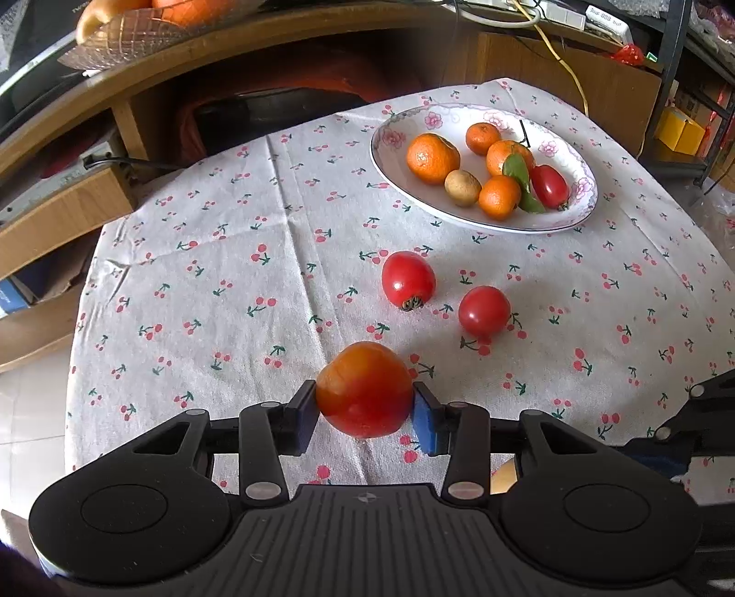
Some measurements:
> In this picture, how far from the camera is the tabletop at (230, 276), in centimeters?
It's about 21.8 centimeters away.
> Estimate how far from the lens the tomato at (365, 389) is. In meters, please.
Close to 0.125 meters.
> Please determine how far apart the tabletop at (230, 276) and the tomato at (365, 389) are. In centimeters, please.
Roughly 14.1 centimeters.
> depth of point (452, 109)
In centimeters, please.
28.3 centimeters from the camera.
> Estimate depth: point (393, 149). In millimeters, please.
Roughly 259 millimeters from the viewpoint.
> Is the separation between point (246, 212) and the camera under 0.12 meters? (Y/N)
N
